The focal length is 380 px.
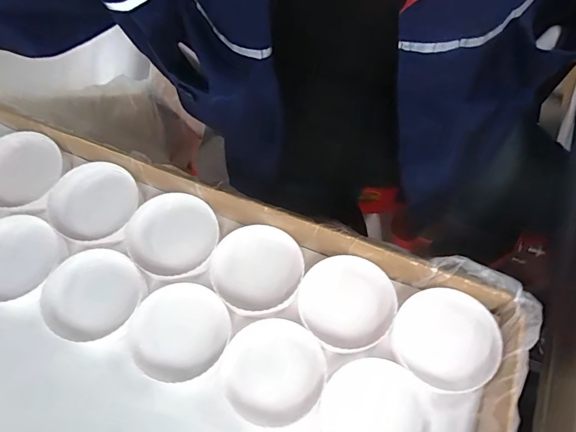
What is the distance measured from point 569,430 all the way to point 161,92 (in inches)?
27.26

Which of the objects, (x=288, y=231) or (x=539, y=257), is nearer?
(x=288, y=231)

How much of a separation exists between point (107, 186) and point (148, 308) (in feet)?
0.41

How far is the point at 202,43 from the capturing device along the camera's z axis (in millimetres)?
266

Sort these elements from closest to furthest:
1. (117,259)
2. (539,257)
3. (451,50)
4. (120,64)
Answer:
(451,50) → (117,259) → (539,257) → (120,64)

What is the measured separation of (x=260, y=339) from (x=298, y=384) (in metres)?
0.04

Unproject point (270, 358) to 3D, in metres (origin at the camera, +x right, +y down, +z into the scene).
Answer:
(-0.013, 0.110, 0.279)

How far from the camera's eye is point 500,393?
0.25 m

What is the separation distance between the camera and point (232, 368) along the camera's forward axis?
273mm

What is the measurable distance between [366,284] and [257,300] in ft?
0.30

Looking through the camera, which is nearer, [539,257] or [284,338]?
[284,338]

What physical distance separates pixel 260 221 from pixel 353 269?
0.299ft

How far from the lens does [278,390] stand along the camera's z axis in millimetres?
269

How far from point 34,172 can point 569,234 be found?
0.53 m

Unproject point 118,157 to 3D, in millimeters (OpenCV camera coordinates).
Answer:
(-152, -51, 349)

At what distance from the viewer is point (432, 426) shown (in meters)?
0.25

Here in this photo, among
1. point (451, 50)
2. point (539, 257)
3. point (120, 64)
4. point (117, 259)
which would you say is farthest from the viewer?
point (120, 64)

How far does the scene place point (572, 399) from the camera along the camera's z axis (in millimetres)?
282

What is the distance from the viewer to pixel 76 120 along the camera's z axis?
2.111 ft

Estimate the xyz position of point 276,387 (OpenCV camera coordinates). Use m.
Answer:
(-0.009, 0.128, 0.270)

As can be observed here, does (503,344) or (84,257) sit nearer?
(503,344)

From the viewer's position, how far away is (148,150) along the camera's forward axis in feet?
2.35

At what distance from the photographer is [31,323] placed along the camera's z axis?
303 millimetres
